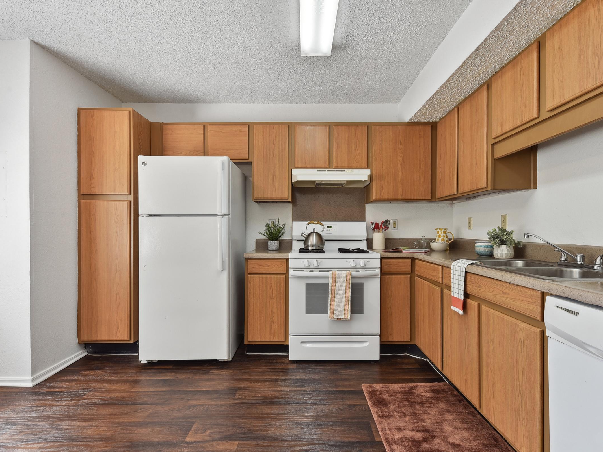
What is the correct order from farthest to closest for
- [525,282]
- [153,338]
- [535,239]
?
[153,338], [535,239], [525,282]

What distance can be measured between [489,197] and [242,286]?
241 cm

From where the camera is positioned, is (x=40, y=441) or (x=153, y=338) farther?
(x=153, y=338)

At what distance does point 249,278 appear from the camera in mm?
2805

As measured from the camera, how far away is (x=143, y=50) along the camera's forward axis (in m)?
2.42

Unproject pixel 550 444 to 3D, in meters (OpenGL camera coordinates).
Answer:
(0.96, -0.85, -1.20)

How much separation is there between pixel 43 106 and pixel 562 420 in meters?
3.56

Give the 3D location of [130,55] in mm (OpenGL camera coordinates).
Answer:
(-1338, 1339, -2487)

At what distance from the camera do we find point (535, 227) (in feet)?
6.95

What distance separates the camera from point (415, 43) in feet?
7.45

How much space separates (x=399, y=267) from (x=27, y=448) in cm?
267

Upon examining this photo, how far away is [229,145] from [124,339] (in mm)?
2005

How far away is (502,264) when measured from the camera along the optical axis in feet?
6.81

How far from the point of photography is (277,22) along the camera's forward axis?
2.07 m

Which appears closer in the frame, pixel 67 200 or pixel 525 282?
pixel 525 282

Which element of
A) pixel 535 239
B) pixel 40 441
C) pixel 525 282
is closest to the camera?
pixel 525 282

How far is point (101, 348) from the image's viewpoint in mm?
2829

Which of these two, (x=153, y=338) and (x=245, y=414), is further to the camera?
(x=153, y=338)

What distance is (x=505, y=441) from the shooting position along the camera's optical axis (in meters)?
1.64

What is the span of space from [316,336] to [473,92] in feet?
7.52

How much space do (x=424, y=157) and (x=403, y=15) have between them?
1.44 metres

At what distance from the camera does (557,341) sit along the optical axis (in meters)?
1.16

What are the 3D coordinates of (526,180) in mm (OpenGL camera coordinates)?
(1549, 310, -2145)
